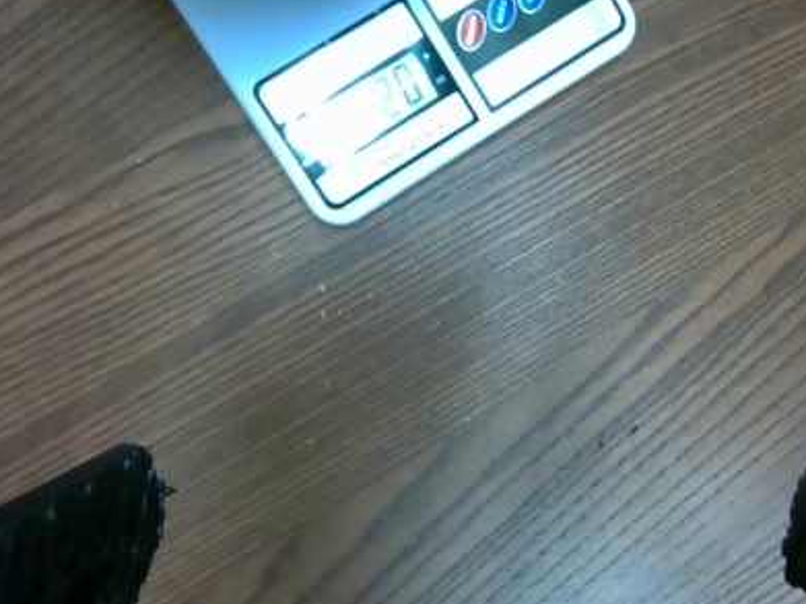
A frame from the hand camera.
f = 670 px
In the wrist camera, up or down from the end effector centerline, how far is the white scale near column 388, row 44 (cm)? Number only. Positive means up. 3.0
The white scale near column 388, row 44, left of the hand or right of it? left
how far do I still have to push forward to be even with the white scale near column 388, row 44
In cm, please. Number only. 19.4
